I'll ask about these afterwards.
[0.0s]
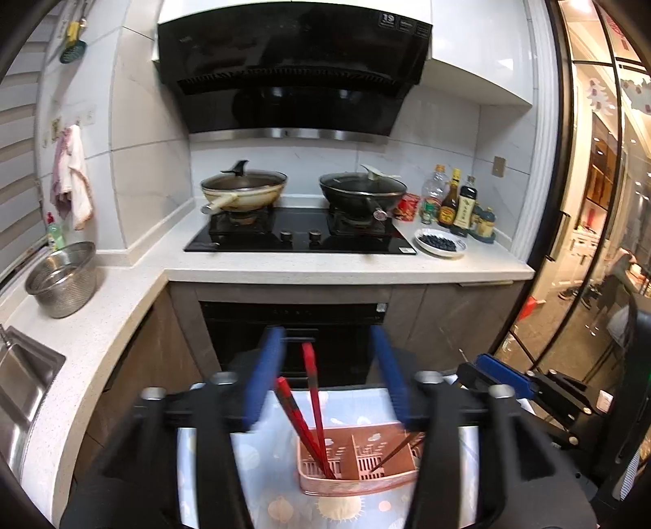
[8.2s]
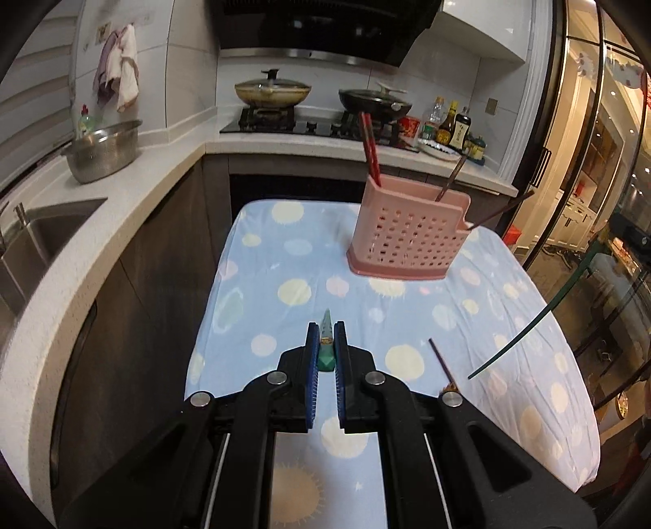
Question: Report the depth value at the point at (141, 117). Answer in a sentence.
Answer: Measured from the camera, the point at (141, 117) is 0.553 m away.

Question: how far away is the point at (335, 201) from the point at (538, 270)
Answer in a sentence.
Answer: Measured point to point, the point at (538, 270) and the point at (335, 201) are 2.740 m apart.

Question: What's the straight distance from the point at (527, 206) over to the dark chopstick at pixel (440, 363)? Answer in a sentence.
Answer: The estimated distance from the dark chopstick at pixel (440, 363) to the point at (527, 206) is 2.275 m.

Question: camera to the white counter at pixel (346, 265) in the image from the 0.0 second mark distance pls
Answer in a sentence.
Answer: The range from the camera to the white counter at pixel (346, 265) in the image from the 0.0 second mark is 0.703 m.

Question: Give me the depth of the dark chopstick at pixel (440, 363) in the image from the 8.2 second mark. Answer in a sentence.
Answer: From the lens, the dark chopstick at pixel (440, 363) in the image from the 8.2 second mark is about 0.288 m away.

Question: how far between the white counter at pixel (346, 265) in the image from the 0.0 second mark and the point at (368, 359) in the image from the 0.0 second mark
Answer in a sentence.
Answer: Between the white counter at pixel (346, 265) in the image from the 0.0 second mark and the point at (368, 359) in the image from the 0.0 second mark, the distance is 0.420 m.

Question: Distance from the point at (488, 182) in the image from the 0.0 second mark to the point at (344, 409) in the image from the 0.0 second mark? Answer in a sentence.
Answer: From the point at (344, 409) in the image from the 0.0 second mark to the point at (488, 182) in the image from the 0.0 second mark it is 1.207 m.

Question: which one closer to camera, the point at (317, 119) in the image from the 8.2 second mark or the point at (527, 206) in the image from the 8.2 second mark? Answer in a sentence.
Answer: Of the point at (317, 119) in the image from the 8.2 second mark and the point at (527, 206) in the image from the 8.2 second mark, nearest the camera position is the point at (317, 119) in the image from the 8.2 second mark.

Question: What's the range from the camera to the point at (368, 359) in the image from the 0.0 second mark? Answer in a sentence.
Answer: The camera is separated from the point at (368, 359) in the image from the 0.0 second mark by 0.894 m.

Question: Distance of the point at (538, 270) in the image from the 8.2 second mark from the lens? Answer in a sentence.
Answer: Looking through the camera, the point at (538, 270) in the image from the 8.2 second mark is about 2.134 m away.

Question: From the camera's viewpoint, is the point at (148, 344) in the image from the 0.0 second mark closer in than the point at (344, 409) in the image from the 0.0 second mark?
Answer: no

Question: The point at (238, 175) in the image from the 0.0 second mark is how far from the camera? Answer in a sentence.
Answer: Seen from the camera, the point at (238, 175) in the image from the 0.0 second mark lies at a depth of 0.793 m.

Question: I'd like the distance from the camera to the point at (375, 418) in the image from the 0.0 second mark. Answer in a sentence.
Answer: Relative to the camera, the point at (375, 418) in the image from the 0.0 second mark sits at a depth of 0.350 m.

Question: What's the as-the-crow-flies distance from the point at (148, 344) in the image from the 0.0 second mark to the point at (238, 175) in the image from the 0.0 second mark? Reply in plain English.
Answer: Straight-line distance, the point at (148, 344) in the image from the 0.0 second mark to the point at (238, 175) in the image from the 0.0 second mark: 0.613 m.

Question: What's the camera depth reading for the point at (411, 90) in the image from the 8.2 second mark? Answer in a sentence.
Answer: Looking through the camera, the point at (411, 90) in the image from the 8.2 second mark is about 1.089 m away.

